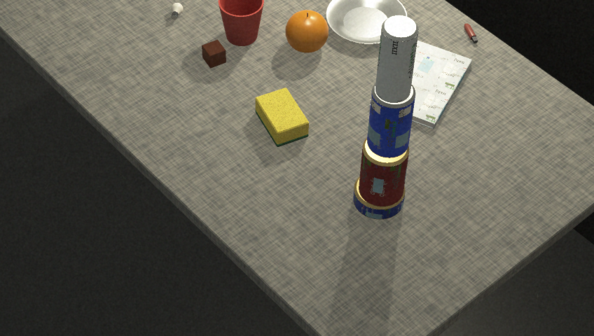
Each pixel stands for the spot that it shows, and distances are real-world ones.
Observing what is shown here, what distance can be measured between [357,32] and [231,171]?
411mm

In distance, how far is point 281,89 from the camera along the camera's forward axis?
2.111 m

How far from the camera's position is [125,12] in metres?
2.288

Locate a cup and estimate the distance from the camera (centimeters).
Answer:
(241, 20), 217.0 centimeters

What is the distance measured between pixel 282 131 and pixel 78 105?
0.382 meters

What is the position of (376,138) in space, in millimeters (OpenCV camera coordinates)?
(123, -46, 1842)

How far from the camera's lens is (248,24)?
218.2cm

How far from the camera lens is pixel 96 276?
284.6cm

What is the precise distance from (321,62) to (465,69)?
0.869ft

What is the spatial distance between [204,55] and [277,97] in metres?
0.185

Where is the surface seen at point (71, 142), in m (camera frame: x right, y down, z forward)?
(-0.588, -0.067, 3.119)

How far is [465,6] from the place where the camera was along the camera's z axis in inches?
112.23

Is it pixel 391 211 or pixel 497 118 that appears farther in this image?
pixel 497 118

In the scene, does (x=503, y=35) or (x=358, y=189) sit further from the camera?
(x=503, y=35)

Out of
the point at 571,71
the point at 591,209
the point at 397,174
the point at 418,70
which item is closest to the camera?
the point at 397,174

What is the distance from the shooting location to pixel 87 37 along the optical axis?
2.241 meters

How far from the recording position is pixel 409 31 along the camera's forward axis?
5.528 ft

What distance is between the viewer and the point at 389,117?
5.893 feet
